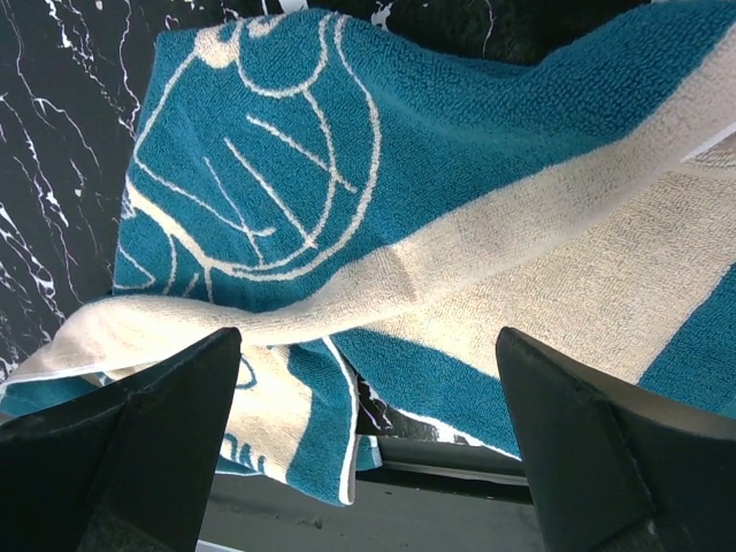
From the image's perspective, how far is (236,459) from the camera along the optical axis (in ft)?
1.109

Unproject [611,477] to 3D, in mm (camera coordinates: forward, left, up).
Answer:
(80, -43, -35)

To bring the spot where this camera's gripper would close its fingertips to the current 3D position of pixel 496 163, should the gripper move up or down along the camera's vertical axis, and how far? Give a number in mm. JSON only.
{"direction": "up", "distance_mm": 64}

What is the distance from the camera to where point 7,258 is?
0.379m

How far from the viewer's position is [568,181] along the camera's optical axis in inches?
6.32

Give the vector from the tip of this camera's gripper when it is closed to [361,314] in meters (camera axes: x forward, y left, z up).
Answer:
(0.071, 0.004, 0.003)

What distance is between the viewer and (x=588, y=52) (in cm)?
14.5

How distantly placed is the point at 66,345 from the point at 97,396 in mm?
329

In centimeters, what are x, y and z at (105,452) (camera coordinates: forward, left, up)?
(7.4, 4.5, -2.9)

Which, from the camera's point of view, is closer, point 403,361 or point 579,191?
point 579,191

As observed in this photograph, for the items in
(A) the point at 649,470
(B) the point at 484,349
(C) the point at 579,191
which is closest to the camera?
(A) the point at 649,470

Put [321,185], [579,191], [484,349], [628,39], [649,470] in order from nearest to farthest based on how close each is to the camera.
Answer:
[649,470] → [628,39] → [579,191] → [321,185] → [484,349]

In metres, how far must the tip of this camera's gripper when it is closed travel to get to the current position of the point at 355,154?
0.092

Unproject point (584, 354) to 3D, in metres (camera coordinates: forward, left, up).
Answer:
(0.222, -0.105, -0.037)

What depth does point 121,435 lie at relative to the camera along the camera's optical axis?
0.079 meters

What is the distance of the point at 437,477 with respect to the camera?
306 mm

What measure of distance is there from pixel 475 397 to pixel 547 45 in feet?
0.586

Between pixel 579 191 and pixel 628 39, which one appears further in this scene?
pixel 579 191

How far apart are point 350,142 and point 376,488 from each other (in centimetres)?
24.8

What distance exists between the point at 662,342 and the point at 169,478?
0.690ft

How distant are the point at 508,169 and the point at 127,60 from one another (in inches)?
8.76

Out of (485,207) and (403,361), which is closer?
(485,207)

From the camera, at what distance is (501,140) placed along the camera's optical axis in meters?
0.165

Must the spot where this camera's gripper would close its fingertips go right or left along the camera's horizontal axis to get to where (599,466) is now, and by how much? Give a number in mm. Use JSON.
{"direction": "right", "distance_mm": 45}

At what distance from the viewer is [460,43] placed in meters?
0.187

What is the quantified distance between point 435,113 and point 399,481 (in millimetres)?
253

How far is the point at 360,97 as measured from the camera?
0.185 m
